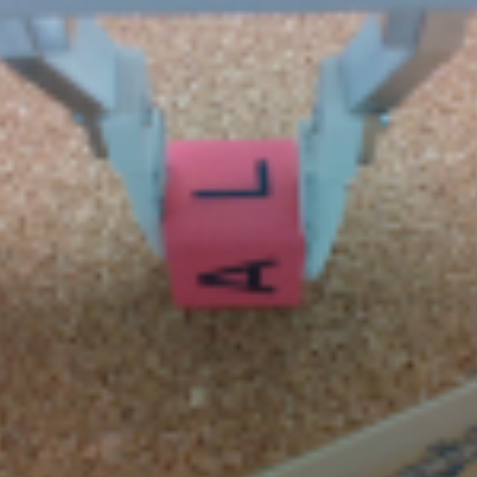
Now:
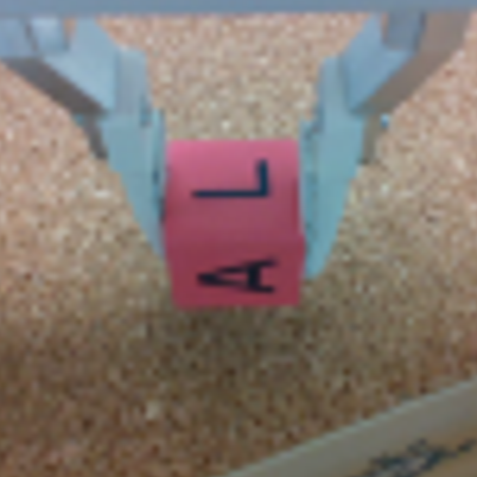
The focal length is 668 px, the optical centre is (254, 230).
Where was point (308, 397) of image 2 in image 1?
[366, 377]
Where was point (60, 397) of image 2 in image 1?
[95, 386]
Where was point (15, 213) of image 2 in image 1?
[34, 193]
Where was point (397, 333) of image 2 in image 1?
[458, 306]
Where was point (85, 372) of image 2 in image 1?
[120, 358]
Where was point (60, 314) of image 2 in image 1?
[89, 298]
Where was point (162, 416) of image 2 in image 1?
[207, 403]
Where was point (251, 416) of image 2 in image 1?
[305, 401]
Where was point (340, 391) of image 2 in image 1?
[399, 370]
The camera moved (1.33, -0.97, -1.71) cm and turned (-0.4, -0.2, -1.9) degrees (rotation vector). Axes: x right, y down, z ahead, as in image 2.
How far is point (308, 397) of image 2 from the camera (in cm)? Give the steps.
Match in image 1: (366, 377)
Lens distortion: small
With the camera's turn undone = (366, 377) rotated by (0.4, 0.2, 1.9) degrees = (363, 376)
Parallax in x = 363 - 308 = 55 px
Pixels from centre = 363 - 254 = 109 px
Depth = (focal length * move right - pixels from centre * move ahead) / parallax = (668 * 1.33 - 109 * (-1.71)) / 55 = (888.44 - (-186.39)) / 55 = 1074.83 / 55 = 19.5 cm
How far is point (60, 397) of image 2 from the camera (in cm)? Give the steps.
Match in image 1: (95, 386)
Lens distortion: small
With the camera's turn undone = (95, 386) rotated by (0.4, 0.2, 1.9) degrees = (93, 376)
Parallax in x = 93 - 60 = 33 px
Pixels from centre = 93 - 254 = -161 px
Depth = (focal length * move right - pixels from centre * move ahead) / parallax = (668 * 1.33 - (-161) * (-1.71)) / 33 = (888.44 - 275.31) / 33 = 613.13 / 33 = 18.6 cm
